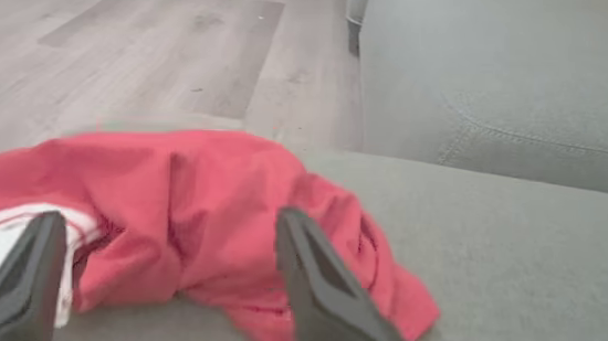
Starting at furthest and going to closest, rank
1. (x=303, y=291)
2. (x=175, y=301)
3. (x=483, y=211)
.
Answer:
(x=483, y=211)
(x=175, y=301)
(x=303, y=291)

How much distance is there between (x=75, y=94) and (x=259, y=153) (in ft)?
3.793

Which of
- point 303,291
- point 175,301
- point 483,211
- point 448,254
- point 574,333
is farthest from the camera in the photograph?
point 483,211

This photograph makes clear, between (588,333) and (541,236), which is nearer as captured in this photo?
(588,333)

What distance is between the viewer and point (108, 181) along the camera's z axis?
268 mm

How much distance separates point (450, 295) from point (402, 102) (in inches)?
22.18

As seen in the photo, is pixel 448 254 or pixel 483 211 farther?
pixel 483 211

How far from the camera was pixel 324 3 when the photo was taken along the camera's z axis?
252.2 cm

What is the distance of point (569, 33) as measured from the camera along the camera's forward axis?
3.188 feet

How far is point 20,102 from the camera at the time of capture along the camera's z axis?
1.231 m

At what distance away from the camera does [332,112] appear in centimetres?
149.1

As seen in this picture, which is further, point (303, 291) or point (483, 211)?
point (483, 211)

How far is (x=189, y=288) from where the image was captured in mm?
283

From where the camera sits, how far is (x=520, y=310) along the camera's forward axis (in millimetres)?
334

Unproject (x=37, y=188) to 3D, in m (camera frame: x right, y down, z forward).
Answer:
(-0.154, 0.010, 0.292)

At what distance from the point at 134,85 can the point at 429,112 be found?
92.7cm

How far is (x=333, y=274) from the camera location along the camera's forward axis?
9.1 cm

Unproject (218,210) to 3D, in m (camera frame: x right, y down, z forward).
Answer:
(-0.042, 0.020, 0.266)

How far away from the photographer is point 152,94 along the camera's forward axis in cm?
140.2

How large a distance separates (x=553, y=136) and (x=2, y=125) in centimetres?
105.1

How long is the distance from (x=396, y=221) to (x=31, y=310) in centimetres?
33.6

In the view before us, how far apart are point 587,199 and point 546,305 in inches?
6.81

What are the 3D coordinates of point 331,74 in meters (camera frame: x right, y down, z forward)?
(0.076, -0.297, 1.748)
